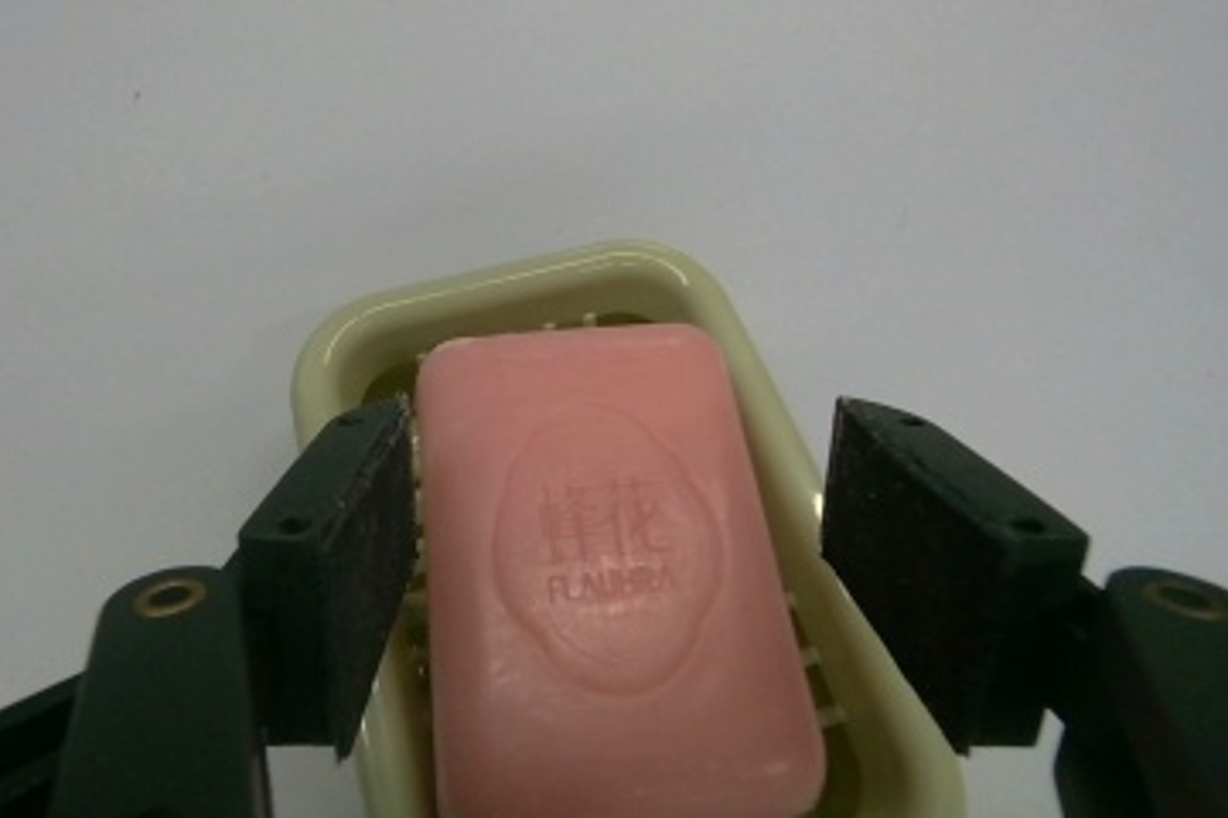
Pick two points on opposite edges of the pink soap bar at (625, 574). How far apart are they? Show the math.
True size: about 4.1 cm
Edges: (429, 584), (777, 567)
Size in the image = sqrt((777 - 429)^2 + (584 - 567)^2) = 348 px
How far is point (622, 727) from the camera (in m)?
0.08
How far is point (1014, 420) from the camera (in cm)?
16.8
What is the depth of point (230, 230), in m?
0.18
